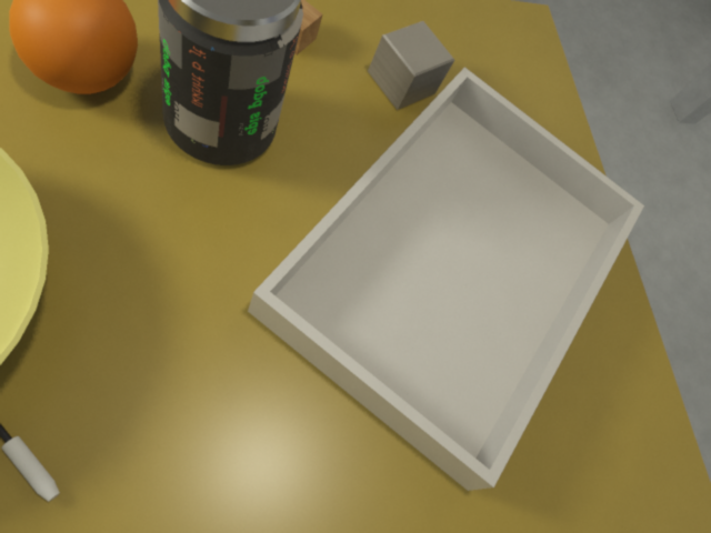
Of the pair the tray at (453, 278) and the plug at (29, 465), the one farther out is the tray.
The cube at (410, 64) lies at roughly 43.8 cm from the camera.
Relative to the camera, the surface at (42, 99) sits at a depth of 39.4 cm.
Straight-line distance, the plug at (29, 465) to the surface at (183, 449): 7.7 cm.
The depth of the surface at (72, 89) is 37.7 cm.
